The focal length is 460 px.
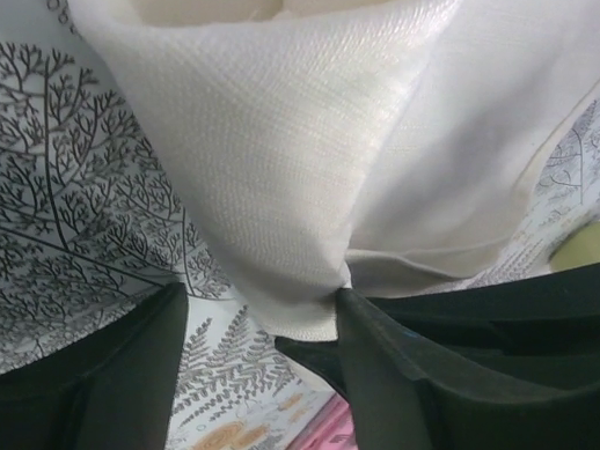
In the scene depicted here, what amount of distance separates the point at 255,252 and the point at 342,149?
35 millimetres

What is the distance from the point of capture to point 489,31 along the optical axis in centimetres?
15.1

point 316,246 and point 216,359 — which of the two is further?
point 216,359

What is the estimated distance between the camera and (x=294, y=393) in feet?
0.97

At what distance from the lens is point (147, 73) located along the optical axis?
73 millimetres

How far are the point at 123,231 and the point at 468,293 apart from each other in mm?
133

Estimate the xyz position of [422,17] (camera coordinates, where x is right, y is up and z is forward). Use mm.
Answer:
(22, 38, 86)

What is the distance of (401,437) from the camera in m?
0.08

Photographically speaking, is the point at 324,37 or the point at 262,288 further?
the point at 262,288

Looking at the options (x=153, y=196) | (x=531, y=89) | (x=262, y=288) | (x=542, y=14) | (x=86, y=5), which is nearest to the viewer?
(x=86, y=5)

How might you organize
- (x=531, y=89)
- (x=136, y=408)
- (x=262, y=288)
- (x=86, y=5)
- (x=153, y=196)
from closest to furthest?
(x=86, y=5)
(x=136, y=408)
(x=153, y=196)
(x=262, y=288)
(x=531, y=89)

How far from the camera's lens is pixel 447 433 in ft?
0.20

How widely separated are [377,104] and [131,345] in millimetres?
71

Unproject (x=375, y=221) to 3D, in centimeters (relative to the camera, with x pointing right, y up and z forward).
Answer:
(3.1, 0.1, 18.8)

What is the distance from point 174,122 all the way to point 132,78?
0.01 meters

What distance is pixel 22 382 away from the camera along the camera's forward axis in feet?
0.22

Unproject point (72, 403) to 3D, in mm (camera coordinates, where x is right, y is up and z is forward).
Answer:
(-32, -25, 61)

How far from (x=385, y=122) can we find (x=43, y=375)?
84mm

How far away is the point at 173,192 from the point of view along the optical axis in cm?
11.8

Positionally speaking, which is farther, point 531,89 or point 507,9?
point 531,89

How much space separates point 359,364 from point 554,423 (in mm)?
70

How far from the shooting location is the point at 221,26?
0.240ft

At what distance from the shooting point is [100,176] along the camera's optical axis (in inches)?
3.98
